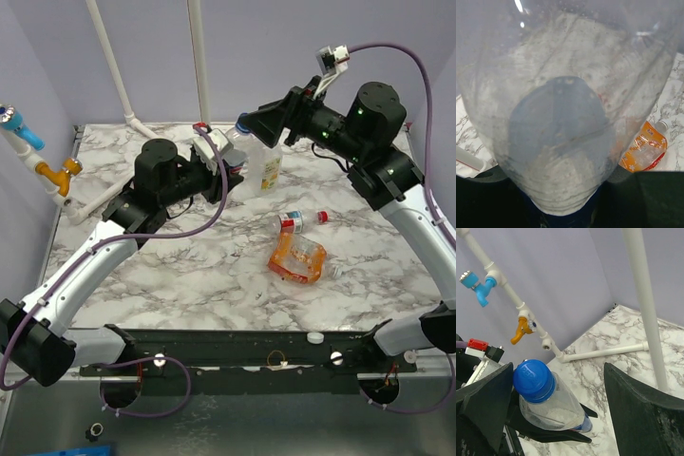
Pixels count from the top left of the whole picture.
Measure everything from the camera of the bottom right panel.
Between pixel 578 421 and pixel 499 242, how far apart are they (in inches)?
24.12

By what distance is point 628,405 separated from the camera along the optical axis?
0.290 feet

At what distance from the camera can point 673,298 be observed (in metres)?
0.65

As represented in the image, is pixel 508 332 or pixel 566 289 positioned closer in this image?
pixel 508 332

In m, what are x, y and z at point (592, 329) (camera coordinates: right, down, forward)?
(0.105, -0.060, 0.890)

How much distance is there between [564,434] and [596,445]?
364 mm

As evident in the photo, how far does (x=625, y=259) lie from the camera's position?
69.5 cm

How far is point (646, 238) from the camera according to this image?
0.57 metres

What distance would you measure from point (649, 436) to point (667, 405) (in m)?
0.01

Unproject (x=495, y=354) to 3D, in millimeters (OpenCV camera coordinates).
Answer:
(-76, 13, 189)

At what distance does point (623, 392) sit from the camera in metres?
0.10

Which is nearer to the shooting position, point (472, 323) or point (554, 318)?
point (472, 323)

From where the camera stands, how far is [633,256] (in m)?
0.26

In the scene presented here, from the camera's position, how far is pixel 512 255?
2.055ft

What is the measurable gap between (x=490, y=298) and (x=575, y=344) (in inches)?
16.13

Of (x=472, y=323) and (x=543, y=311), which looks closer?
(x=472, y=323)

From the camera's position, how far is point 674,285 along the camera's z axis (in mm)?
612

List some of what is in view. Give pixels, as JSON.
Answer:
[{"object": "clear plastic bottle", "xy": [555, 411]}]
